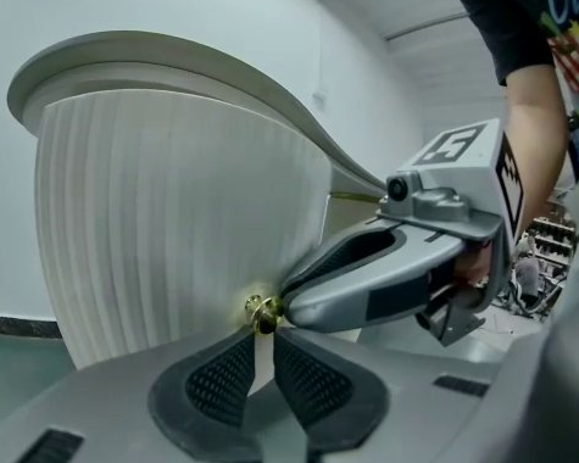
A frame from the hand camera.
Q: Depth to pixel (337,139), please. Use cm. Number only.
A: 111.7
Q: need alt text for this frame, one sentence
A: Wrist-camera view of two grippers meeting at a shiny gold knob on a pale, ribbed piece of furniture, with a person's arm at the right.
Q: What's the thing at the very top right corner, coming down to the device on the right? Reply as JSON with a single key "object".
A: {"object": "a person's arm in a dark short sleeve"}
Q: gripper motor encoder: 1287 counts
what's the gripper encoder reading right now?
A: The gripper motor encoder reads 1287 counts.
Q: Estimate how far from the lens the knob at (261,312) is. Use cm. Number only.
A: 10.7
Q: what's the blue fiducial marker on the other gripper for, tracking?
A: The marker on the other gripper is black and white, not blue, and the photo doesn't confirm what it's used for.
